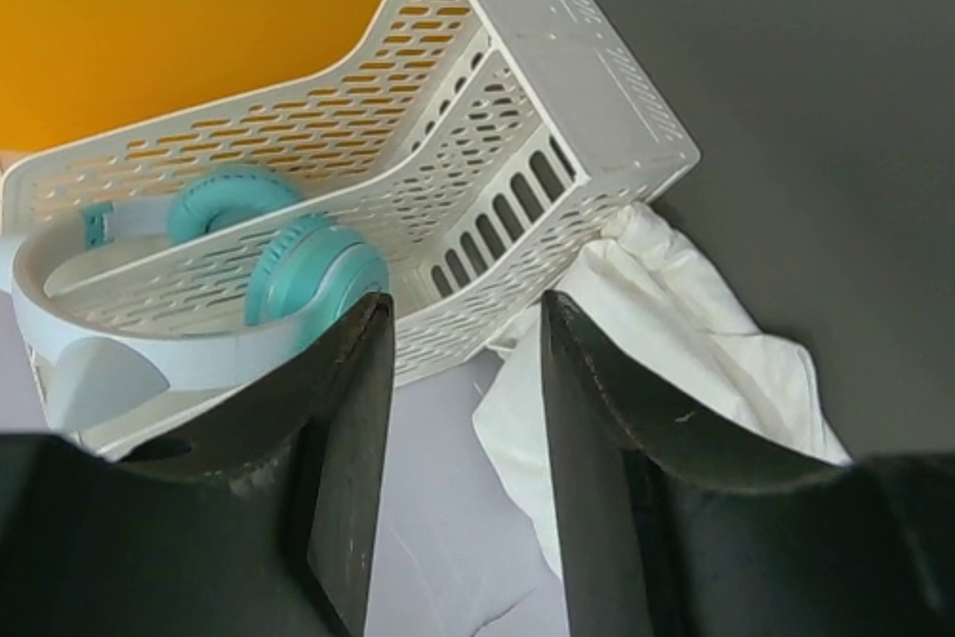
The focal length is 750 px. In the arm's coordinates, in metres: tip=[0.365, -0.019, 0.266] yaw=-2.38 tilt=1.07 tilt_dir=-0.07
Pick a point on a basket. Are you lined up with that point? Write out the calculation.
Basket: pixel (574, 115)
Spot straight below the gripper: (944, 197)
Error right in the picture ≈ -0.130 m
Error up in the picture ≈ 0.032 m
Picture right, in the arm's axes = (cos(yaw), sin(yaw)) = (cos(-2.38), sin(-2.38)) = (-0.724, -0.690)
Picture up, in the arm's axes = (-sin(yaw), cos(yaw)) = (0.690, -0.724)
Move = error right × picture right + error up × picture up = -0.130 × (-0.724, -0.690) + 0.032 × (0.690, -0.724) = (0.116, 0.067) m
Target = tip + move = (0.365, -0.019) + (0.116, 0.067) = (0.481, 0.048) m
Length of the move = √(0.116² + 0.067²) = 0.134 m
Lined up (within 0.02 m)? 0.134 ≥ 0.02, so no
